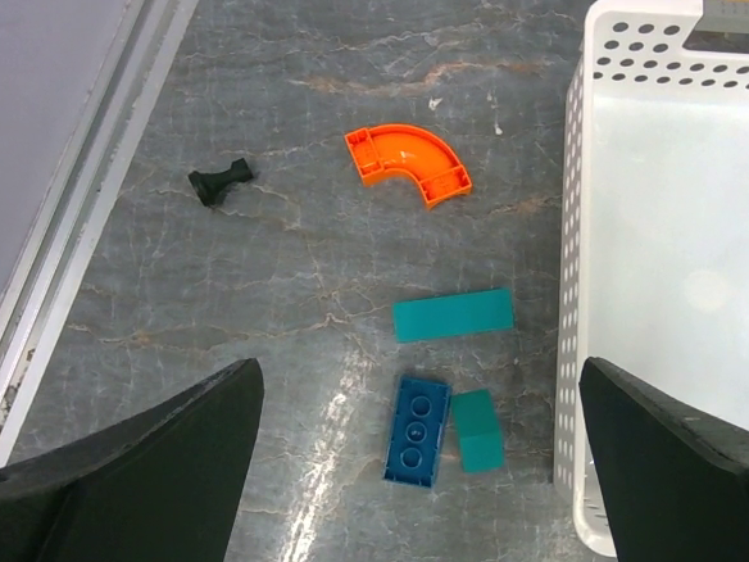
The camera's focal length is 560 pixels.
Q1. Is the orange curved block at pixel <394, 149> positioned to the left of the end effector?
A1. Yes

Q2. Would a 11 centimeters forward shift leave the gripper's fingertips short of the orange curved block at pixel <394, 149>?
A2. Yes

